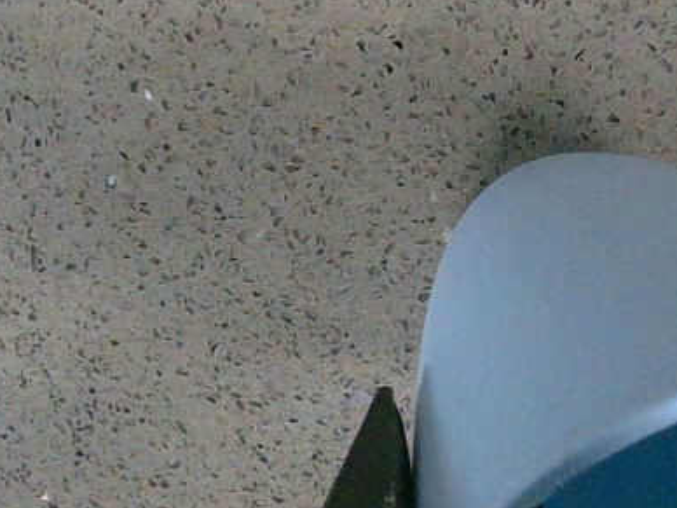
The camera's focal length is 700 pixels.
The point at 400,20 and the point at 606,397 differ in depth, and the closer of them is the point at 606,397.
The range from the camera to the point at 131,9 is 18 centimeters.
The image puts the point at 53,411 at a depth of 19 centimeters.
